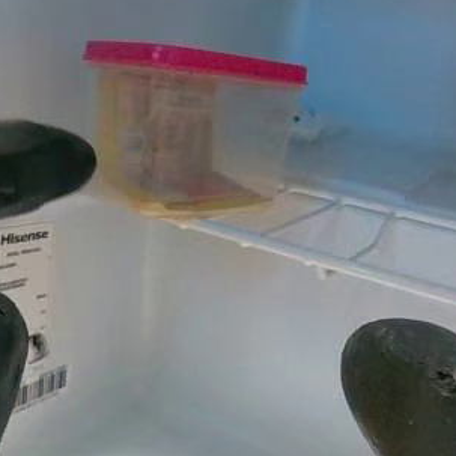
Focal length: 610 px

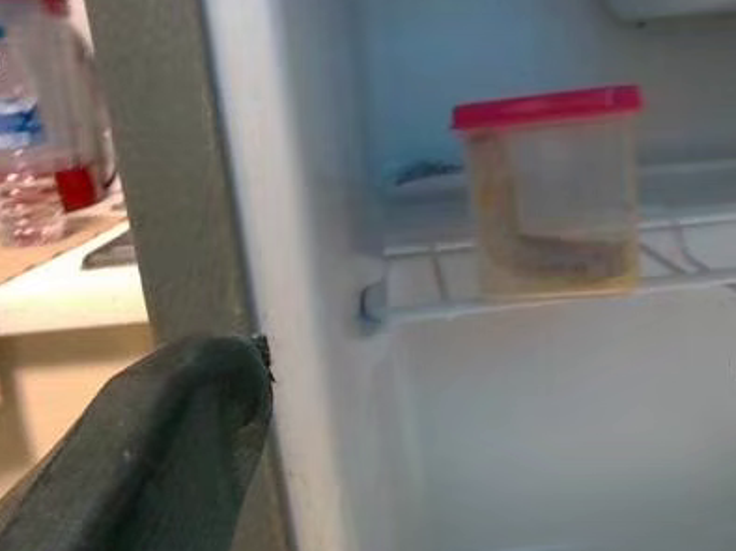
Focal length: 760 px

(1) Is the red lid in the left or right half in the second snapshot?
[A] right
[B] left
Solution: [A] right
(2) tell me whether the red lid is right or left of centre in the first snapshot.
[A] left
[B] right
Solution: [A] left
